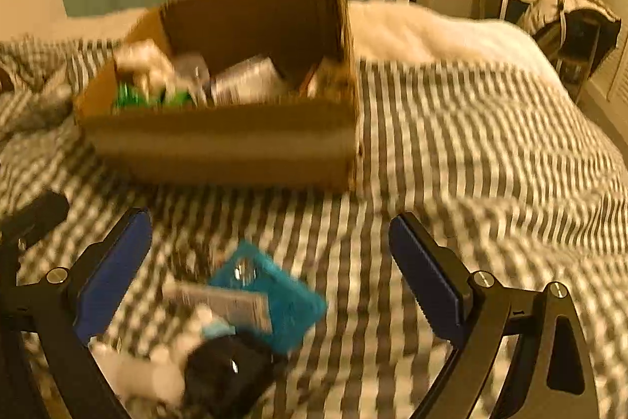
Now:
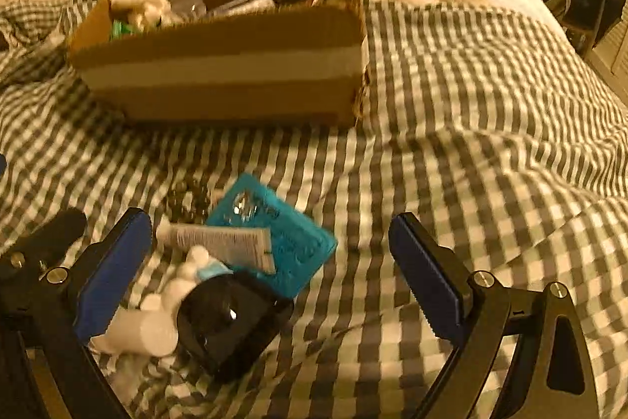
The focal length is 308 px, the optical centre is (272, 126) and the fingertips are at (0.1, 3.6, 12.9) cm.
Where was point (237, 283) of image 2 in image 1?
[238, 341]
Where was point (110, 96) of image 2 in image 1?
[116, 158]
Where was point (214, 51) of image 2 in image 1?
[218, 131]
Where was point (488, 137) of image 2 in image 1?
[471, 210]
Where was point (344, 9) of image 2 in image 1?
[340, 102]
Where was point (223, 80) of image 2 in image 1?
[226, 155]
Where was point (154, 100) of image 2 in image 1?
[160, 166]
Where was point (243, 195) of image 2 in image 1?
[243, 260]
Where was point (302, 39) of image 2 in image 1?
[299, 125]
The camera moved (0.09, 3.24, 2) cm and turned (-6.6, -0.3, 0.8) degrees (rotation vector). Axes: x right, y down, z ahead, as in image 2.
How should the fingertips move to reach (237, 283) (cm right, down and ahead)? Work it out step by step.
Match in image 1: (238, 341)
Lens distortion: too large to triangulate
Depth ~ 17.2 cm
Right of the camera ~ -2.1 cm
Down from the camera ~ 9.7 cm
Offset = (right, down, depth) - fingertips = (-2.1, 9.7, 17.2) - (0.1, 3.6, 12.9) = (-2.2, 6.1, 4.3) cm
Between the fingers? no
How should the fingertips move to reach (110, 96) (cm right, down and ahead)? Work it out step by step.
Match in image 1: (116, 158)
Lens distortion: too large to triangulate
Depth ~ 28.0 cm
Right of the camera ~ -16.4 cm
Down from the camera ~ -3.0 cm
Offset = (right, down, depth) - fingertips = (-16.4, -3.0, 28.0) - (0.1, 3.6, 12.9) = (-16.5, -6.6, 15.1) cm
Between the fingers? no
